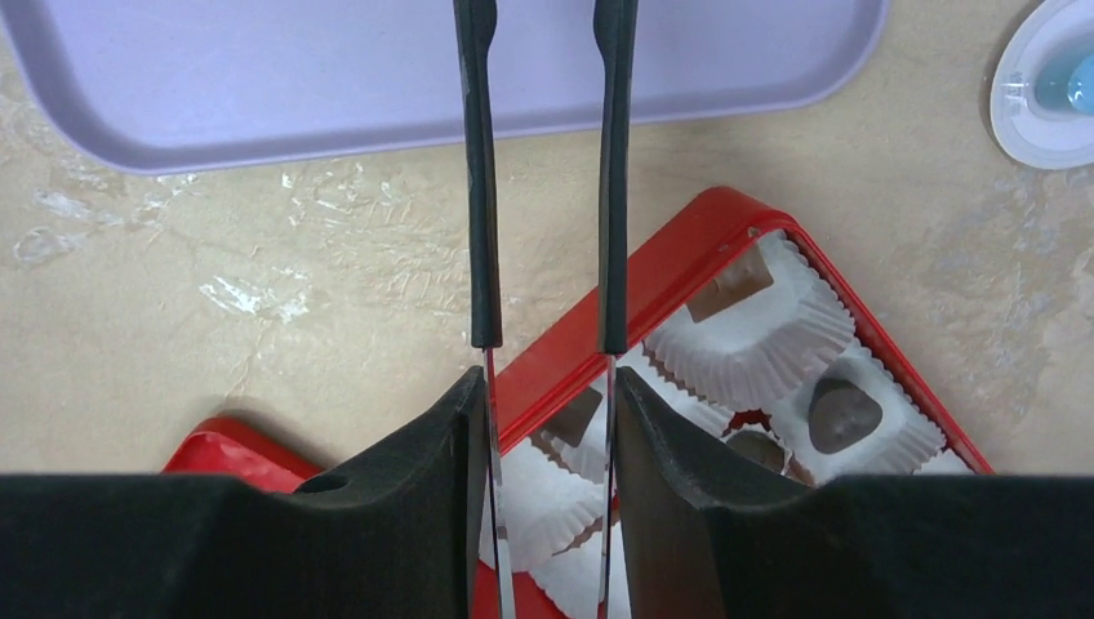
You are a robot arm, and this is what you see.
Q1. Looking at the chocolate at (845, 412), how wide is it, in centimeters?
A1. 3.1

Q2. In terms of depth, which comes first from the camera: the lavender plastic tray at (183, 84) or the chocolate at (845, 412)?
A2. lavender plastic tray

